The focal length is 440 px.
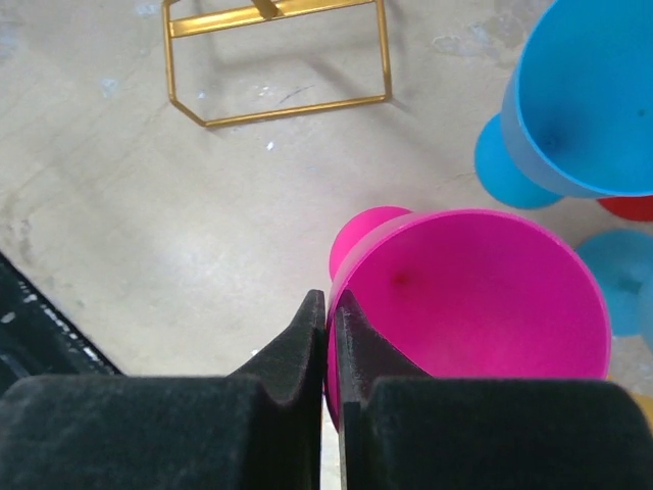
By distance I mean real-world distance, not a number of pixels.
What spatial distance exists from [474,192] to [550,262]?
7.99 inches

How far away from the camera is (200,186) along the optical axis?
0.362 meters

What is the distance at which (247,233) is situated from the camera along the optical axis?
35.5 cm

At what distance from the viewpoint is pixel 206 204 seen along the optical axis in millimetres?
361

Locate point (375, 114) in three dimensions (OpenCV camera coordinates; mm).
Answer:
(37, -97, 333)

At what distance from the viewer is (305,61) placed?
1.121ft

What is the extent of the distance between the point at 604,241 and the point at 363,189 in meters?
0.173

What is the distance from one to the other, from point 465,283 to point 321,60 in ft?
0.804

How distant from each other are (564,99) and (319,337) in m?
0.210

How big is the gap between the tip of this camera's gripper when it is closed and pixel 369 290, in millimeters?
20

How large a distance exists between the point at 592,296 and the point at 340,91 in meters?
0.260

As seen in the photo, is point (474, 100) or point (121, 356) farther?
point (121, 356)

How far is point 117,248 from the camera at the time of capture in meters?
0.378

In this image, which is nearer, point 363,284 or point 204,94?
point 363,284

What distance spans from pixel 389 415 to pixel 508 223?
105mm

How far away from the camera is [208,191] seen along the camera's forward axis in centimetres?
36.0

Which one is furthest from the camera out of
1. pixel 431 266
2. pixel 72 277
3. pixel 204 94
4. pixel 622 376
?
pixel 72 277

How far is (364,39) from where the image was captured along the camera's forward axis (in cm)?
33.3

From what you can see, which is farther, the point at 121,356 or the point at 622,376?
the point at 121,356

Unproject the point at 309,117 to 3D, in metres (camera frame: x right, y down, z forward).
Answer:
(-0.013, -0.098, 0.342)

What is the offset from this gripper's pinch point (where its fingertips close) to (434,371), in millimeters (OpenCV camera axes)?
(38, 29, 12)

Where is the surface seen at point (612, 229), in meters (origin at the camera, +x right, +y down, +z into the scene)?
(0.200, -0.011, 0.303)

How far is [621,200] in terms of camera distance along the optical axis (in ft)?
0.983

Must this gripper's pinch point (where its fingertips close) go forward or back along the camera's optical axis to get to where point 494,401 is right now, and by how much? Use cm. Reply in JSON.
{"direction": "back", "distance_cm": 11.7}

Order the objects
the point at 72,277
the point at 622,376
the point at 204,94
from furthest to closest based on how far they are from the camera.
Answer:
1. the point at 72,277
2. the point at 204,94
3. the point at 622,376

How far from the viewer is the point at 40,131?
0.389m

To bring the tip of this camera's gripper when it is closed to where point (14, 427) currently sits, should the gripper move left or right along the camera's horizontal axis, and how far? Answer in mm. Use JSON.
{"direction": "left", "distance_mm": 24}
